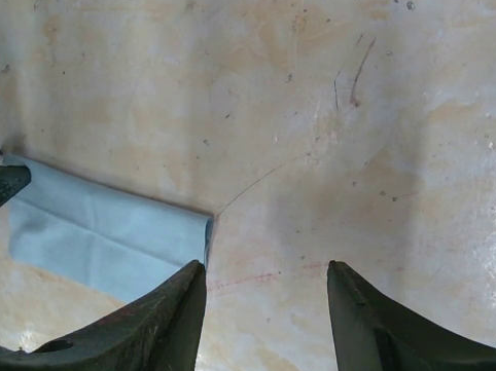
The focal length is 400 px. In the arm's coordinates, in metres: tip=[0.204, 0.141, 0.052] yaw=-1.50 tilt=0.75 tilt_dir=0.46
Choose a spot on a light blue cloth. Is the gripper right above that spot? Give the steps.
Light blue cloth: pixel (104, 237)
Spot straight below the gripper: (301, 239)
Offset right in the image ≈ -0.115 m
Offset up in the image ≈ -0.010 m
Image right, in the arm's axes = (cos(yaw), sin(yaw)) = (cos(-1.50), sin(-1.50)) = (0.071, -0.997)
Image up, in the arm's axes = (-sin(yaw), cos(yaw)) = (0.997, 0.071)
Move = offset right × image right + offset up × image up = -0.115 × (0.071, -0.997) + (-0.010) × (0.997, 0.071) = (-0.018, 0.114) m
Target = tip + move = (0.204, 0.141) + (-0.018, 0.114) = (0.186, 0.255) m
Distance to move = √((-0.018)² + 0.114²) = 0.115 m
Lined up (within 0.02 m)? 0.115 ≥ 0.02, so no
